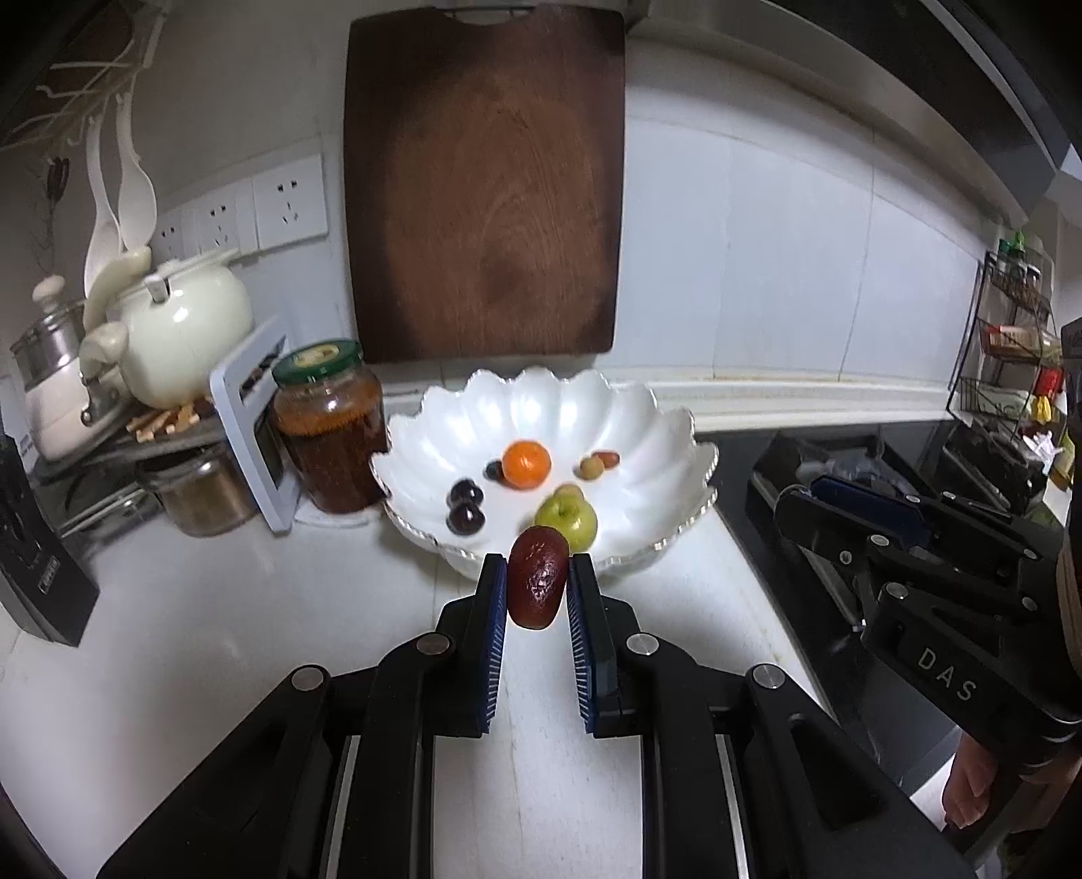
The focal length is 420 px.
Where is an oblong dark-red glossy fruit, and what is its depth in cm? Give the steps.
Position in the image: (539, 554)
Endpoints: (534, 628), (540, 526)
Span in pixels = sqrt((540 - 534)^2 + (628 - 526)^2) = 102 px
Actual span ≈ 3.1 cm
Depth = focal length * actual span / span in pixels = 420 * 3.1 / 102 = 12.8 cm
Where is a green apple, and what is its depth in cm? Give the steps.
Position in the image: (565, 511)
Endpoints: (546, 500), (595, 536)
Span in pixels = sqrt((595 - 546)^2 + (536 - 500)^2) = 61 px
Actual span ≈ 4.4 cm
Depth = focal length * actual span / span in pixels = 420 * 4.4 / 61 = 30.3 cm
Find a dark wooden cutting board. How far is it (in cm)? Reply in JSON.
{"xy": [482, 138], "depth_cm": 29.6}
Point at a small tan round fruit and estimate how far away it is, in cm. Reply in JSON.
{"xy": [592, 468], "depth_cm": 38.6}
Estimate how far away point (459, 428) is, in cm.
41.8
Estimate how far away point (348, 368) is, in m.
0.307
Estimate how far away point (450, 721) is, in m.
0.065
